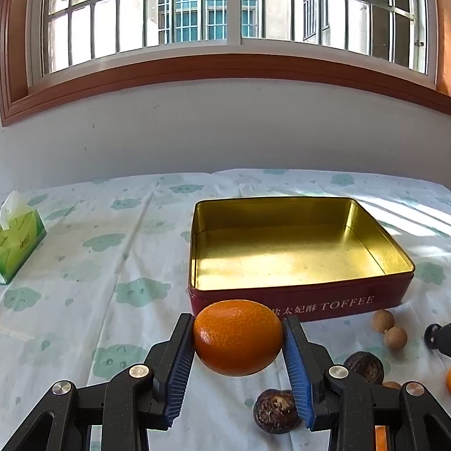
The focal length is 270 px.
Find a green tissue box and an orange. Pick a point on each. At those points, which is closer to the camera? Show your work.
Green tissue box: pixel (14, 231), depth ~ 29.9 cm
Orange: pixel (237, 336), depth ~ 9.9 cm
Comparison: 9.9 < 29.9
Closer: orange
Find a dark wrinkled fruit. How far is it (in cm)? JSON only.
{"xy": [275, 416], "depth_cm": 15.7}
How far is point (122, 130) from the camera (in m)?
0.621
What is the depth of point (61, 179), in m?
0.682
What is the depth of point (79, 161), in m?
0.657
